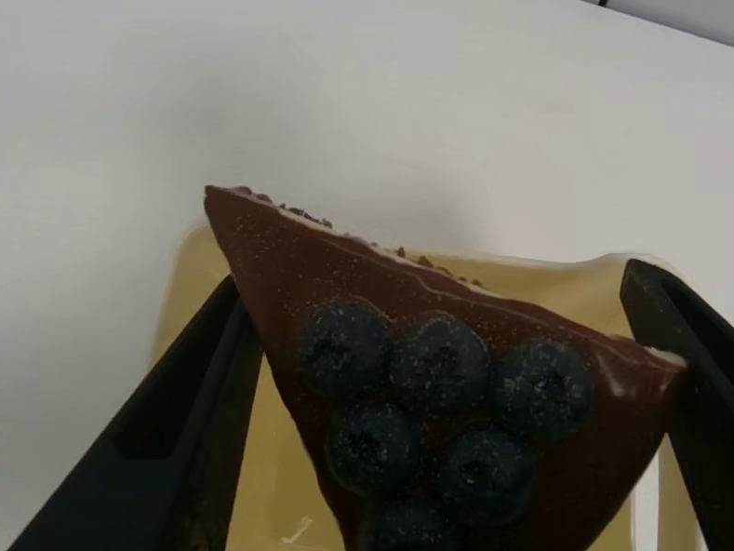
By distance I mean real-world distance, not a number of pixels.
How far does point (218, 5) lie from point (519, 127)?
16.4 cm

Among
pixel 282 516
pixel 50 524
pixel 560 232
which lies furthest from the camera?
pixel 560 232

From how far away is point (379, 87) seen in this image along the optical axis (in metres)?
0.294

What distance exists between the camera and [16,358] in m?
0.262

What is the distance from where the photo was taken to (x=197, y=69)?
0.986 feet

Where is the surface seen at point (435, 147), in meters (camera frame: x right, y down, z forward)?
(0.033, -0.060, 0.285)

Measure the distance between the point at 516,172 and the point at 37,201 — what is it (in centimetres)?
22.2

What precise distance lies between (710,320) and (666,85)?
0.765 feet

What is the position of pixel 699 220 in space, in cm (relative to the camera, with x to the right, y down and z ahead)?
(15.4, -2.6, 27.0)

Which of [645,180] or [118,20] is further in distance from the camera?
[118,20]

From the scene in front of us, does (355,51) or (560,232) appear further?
(355,51)

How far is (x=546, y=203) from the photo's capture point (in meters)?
0.277

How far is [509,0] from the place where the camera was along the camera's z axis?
30.7 cm

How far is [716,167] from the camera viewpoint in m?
0.277

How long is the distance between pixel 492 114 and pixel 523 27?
53 millimetres

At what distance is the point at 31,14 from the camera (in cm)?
31.3

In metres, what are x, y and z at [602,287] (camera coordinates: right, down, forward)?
(0.106, 0.005, 0.265)

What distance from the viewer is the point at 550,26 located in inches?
11.90

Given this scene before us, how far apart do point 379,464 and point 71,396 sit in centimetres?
21.7

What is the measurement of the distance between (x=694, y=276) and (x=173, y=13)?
0.283 meters

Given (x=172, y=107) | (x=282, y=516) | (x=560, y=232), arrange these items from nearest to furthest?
(x=282, y=516), (x=560, y=232), (x=172, y=107)

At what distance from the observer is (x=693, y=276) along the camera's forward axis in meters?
0.263

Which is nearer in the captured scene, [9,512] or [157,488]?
[157,488]
